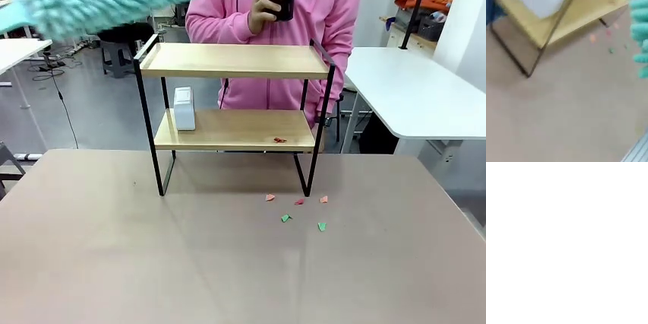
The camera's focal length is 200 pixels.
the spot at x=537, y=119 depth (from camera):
23 inches.
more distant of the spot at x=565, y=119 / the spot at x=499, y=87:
The spot at x=565, y=119.
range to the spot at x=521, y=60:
25 inches.
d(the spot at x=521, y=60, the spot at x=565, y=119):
9 inches.
